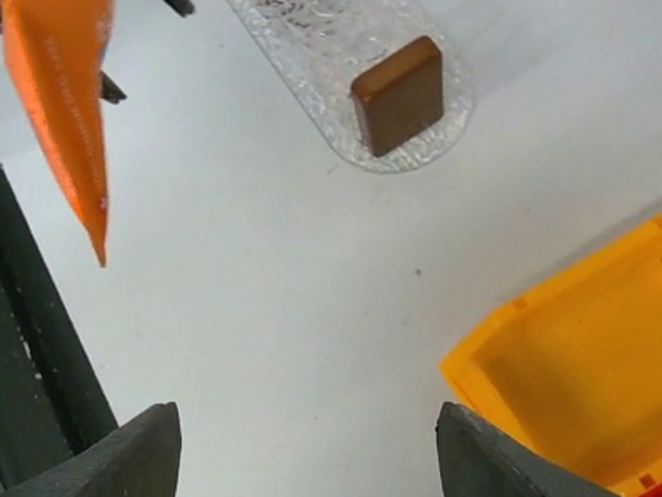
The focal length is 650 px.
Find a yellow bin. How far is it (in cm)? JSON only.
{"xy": [636, 362], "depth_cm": 41.6}
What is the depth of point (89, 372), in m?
0.510
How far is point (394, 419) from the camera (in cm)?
44.4
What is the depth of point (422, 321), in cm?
45.3
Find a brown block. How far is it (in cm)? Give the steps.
Position in the image: (399, 92)
Edges: (360, 122), (440, 71)
Apparent span = sqrt((440 - 360)^2 + (122 - 71)^2) = 95 px
Physical span: about 6.1 cm
Depth = focal length * physical span / apparent span = 650 * 6.1 / 95 = 41.7 cm
